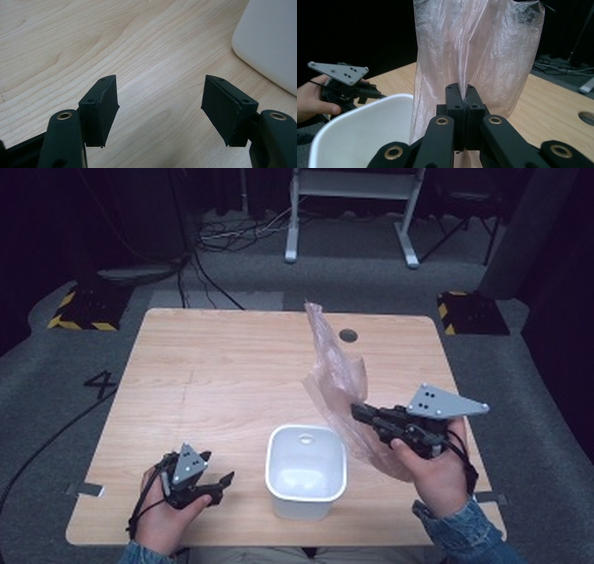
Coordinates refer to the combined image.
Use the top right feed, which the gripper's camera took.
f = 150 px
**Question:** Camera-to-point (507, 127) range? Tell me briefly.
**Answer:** 6 centimeters, roughly.

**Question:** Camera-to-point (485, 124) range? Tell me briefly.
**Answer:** 7 centimeters, roughly.

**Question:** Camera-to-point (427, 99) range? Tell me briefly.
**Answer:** 16 centimeters, roughly.

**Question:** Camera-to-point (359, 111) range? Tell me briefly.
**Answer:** 20 centimeters, roughly.

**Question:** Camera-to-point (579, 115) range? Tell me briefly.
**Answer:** 38 centimeters, roughly.

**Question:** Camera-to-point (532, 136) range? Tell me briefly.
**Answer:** 33 centimeters, roughly.

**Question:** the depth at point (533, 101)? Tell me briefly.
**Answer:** I'd estimate 42 centimeters.

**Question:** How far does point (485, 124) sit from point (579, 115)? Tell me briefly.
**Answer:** It comes to 44 centimeters.

